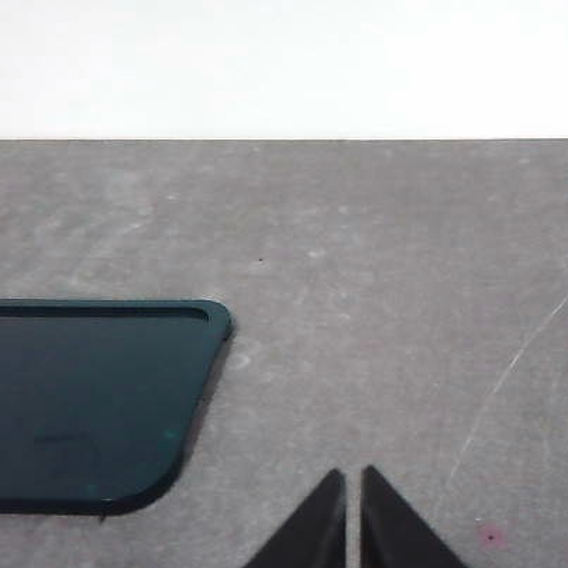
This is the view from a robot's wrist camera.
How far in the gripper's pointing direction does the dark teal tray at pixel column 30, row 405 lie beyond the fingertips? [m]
approx. 0.18 m
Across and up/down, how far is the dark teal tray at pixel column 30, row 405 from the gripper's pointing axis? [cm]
16 cm left / 8 cm down
